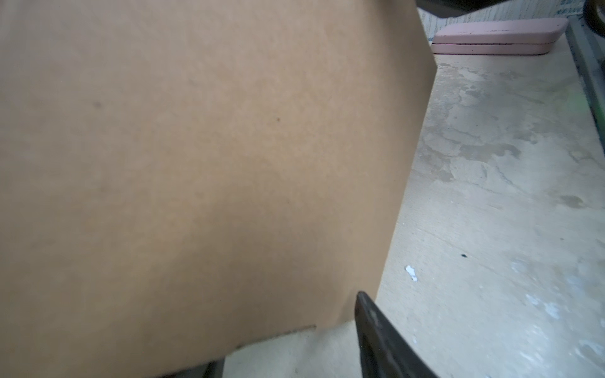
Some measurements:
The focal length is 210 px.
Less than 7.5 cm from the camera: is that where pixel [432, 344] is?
nope
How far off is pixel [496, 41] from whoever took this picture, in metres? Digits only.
0.341
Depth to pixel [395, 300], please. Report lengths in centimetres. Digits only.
14.5
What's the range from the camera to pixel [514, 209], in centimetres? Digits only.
16.8
